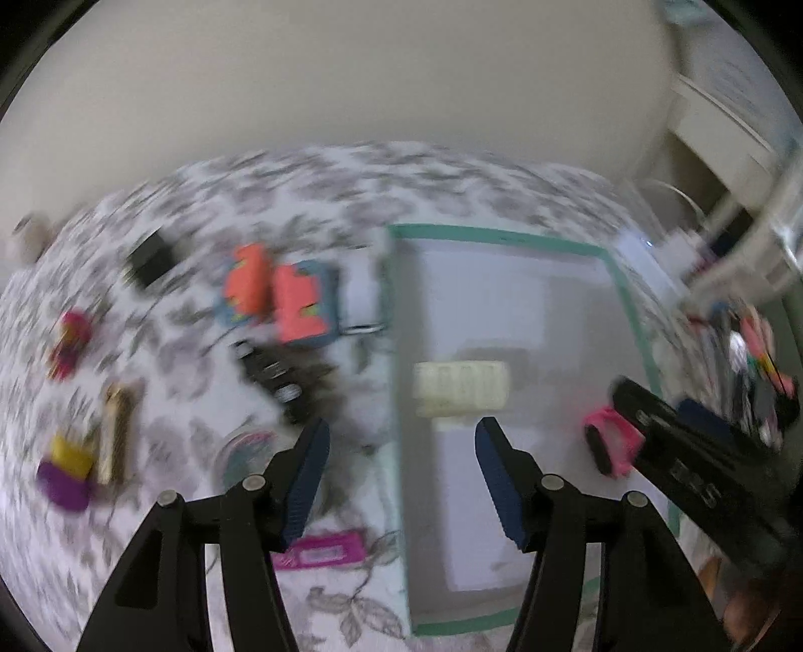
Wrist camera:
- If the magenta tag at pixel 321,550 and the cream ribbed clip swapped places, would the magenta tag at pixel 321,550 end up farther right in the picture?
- yes
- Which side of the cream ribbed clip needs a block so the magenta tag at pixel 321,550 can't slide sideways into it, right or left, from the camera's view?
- left
